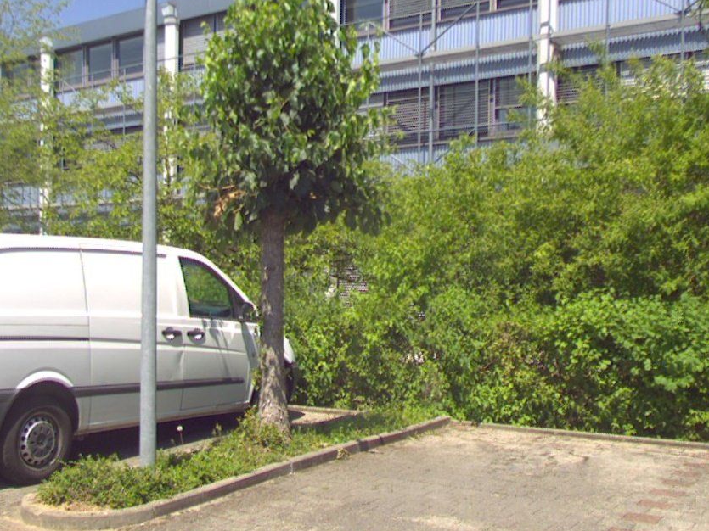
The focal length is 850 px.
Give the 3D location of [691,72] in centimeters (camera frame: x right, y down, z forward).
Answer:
(368, -206, 979)

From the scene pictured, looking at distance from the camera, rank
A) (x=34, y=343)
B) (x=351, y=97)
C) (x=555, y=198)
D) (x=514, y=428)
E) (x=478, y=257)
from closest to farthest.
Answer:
(x=34, y=343)
(x=351, y=97)
(x=514, y=428)
(x=555, y=198)
(x=478, y=257)

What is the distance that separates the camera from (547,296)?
10256 mm

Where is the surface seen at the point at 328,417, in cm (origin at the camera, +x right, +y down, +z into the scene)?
(-31, 170, 967)

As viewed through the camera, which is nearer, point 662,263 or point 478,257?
point 662,263

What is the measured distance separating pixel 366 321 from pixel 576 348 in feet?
8.03

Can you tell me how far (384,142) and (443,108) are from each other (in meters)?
15.1

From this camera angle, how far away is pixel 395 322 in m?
9.74

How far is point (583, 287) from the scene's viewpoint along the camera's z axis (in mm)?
9541

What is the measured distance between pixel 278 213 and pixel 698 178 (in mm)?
5082

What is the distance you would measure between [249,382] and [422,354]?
2.22 m

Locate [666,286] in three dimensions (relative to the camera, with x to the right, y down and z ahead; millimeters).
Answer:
(3136, 205, 8946)

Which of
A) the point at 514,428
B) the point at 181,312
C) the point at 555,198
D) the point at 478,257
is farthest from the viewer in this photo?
the point at 478,257

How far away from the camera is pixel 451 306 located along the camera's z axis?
33.3ft

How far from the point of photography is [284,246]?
23.6 feet

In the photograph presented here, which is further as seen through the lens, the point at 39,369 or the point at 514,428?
the point at 514,428

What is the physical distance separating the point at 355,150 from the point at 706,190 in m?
3.94

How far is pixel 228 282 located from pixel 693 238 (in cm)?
476

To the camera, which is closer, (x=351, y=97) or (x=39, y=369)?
(x=39, y=369)

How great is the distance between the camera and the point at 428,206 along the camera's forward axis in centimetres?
1187

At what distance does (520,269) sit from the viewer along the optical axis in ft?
34.0

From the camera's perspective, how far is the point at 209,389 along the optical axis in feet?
26.2

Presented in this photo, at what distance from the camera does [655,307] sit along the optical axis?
8524 mm
